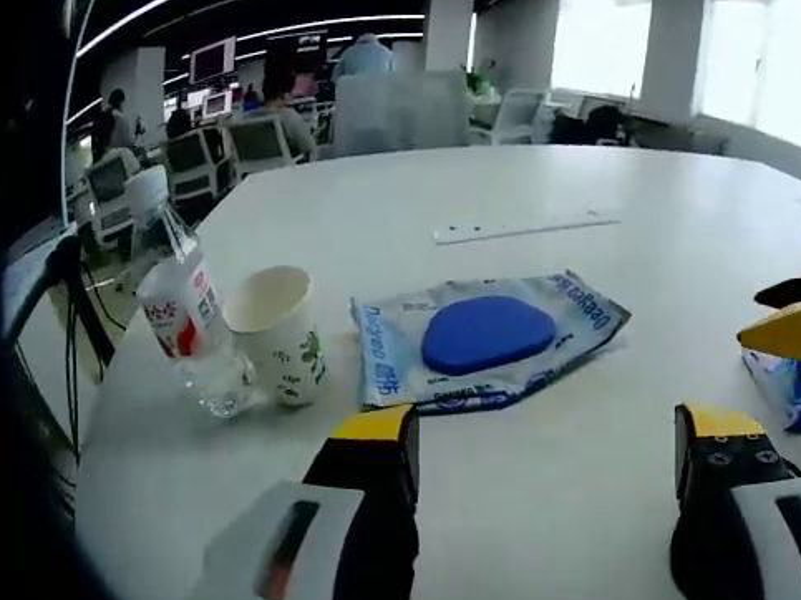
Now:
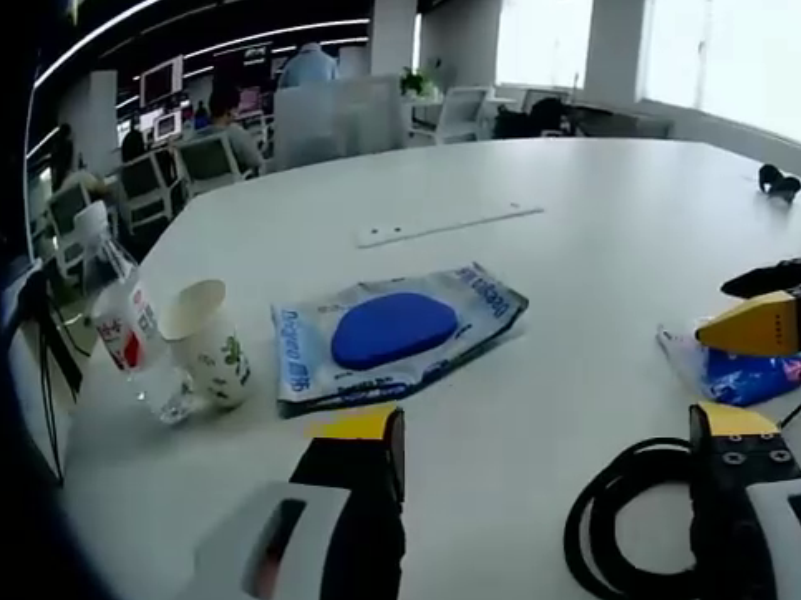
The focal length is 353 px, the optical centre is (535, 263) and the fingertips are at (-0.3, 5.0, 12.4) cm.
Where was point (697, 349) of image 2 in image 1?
[782, 370]
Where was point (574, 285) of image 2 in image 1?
[663, 301]
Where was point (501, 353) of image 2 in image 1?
[602, 366]
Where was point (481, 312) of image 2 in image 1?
[581, 322]
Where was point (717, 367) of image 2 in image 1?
[798, 388]
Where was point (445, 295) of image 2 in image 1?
[541, 302]
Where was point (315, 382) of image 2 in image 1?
[405, 385]
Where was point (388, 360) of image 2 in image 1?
[486, 366]
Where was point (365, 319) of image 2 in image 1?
[458, 320]
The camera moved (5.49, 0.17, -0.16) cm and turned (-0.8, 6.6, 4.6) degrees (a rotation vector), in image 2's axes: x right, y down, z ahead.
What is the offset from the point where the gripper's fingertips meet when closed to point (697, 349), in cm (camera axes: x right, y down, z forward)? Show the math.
Match in image 1: (782, 370)
Lens distortion: too large to triangulate
Depth ≈ 27.5 cm
Right of the camera ≈ 14.0 cm
Down from the camera ≈ 7.4 cm
Offset = (right, down, depth) − fingertips = (14.0, 7.4, 27.5) − (-0.3, 5.0, 12.4) = (14.3, 2.4, 15.1) cm
If I closed now, would that point be between the fingertips? no
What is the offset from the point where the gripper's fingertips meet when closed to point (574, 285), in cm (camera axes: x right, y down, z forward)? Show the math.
Match in image 1: (663, 301)
Lens distortion: too large to triangulate
Depth ≈ 37.6 cm
Right of the camera = (x − centre x) × depth / focal length = (574 − 535) × 37.6 / 353 = 4.2 cm
Down from the camera = (y − centre y) × depth / focal length = (285 − 263) × 37.6 / 353 = 2.3 cm
Offset = (right, down, depth) − fingertips = (4.2, 2.3, 37.6) − (-0.3, 5.0, 12.4) = (4.5, -2.7, 25.2) cm
If I closed now, would that point be between the fingertips? no
